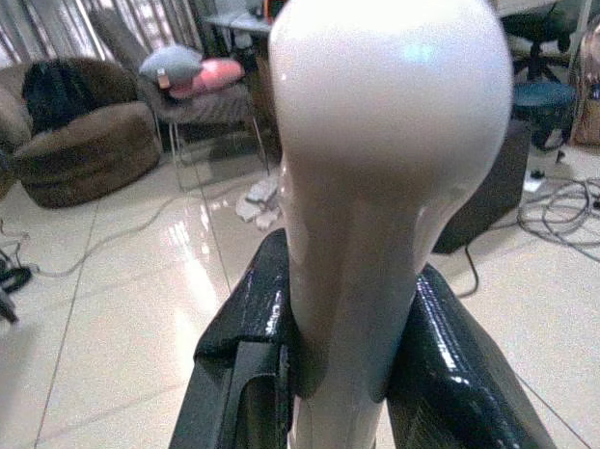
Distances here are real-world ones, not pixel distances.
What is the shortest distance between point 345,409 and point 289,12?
70 mm

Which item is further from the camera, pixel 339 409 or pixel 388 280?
pixel 339 409

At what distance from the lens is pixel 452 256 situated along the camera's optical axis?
1.166 metres

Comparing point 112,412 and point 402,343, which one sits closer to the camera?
point 402,343

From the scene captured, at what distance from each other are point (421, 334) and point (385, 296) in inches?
0.46

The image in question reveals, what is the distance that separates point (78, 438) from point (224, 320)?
1107 millimetres

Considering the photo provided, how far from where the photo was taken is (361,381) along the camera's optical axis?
0.222ft

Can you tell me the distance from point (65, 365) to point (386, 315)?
130.8 centimetres

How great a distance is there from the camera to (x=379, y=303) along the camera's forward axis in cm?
5.6

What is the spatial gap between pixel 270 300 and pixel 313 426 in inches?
1.51

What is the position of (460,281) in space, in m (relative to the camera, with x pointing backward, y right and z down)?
(-1.080, 0.444, 0.159)

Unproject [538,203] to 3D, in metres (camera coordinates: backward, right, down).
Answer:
(-1.288, 0.792, -0.068)

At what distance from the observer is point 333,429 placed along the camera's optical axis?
82 millimetres

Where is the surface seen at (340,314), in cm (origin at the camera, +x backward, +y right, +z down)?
(-5.8, 0.6, 1.3)

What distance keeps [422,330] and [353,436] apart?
38 mm

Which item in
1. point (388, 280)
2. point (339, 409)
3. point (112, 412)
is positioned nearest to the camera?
point (388, 280)

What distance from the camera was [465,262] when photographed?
1.138m

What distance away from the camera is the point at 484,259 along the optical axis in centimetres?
113.1

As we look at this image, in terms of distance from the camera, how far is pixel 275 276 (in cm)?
6.6

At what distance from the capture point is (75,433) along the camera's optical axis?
932 millimetres

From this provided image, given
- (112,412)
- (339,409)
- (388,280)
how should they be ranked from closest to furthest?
(388,280)
(339,409)
(112,412)

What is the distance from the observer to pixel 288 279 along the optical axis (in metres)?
0.064
